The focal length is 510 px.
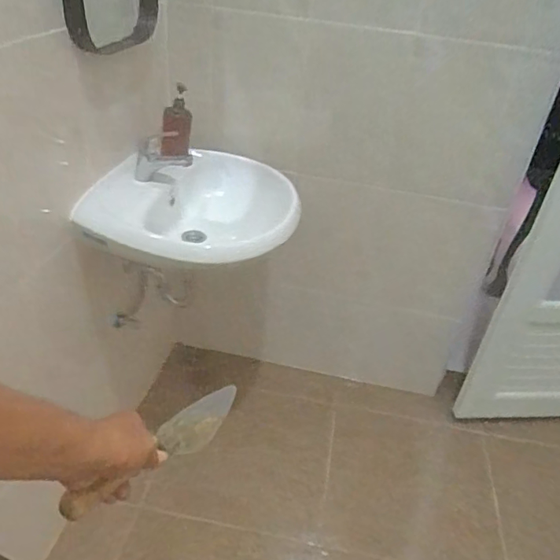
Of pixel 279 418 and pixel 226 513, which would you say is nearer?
pixel 226 513

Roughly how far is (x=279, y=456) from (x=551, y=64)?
4.349 feet

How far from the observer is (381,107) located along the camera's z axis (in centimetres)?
143.1

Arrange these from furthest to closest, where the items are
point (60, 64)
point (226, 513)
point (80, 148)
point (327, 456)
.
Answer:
point (327, 456)
point (226, 513)
point (80, 148)
point (60, 64)

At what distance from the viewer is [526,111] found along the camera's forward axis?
1355 mm

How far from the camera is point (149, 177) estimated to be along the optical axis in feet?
4.018

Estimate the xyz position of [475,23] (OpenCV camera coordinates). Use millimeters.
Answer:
(504, -663, 1304)

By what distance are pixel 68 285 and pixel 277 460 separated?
81.1 cm

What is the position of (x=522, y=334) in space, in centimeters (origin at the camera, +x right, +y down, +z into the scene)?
(73.4, 16.5, 152.9)

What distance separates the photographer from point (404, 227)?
1585 mm

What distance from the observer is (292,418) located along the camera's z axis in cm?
169.8

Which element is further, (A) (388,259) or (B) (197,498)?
(A) (388,259)

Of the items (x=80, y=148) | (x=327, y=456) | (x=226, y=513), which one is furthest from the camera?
(x=327, y=456)

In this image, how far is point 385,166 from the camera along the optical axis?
4.967 ft

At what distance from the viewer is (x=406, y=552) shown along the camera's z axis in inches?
53.54

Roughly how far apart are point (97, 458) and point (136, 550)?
0.996 meters

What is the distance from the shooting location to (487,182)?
4.875ft

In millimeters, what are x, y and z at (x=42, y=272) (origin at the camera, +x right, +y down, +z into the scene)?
(-498, -16, 1058)

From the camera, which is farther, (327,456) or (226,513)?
(327,456)

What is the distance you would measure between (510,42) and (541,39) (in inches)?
2.79

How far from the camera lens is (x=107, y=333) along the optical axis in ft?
4.697

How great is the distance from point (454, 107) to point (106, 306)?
1.106 metres

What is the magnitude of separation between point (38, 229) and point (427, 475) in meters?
1.298
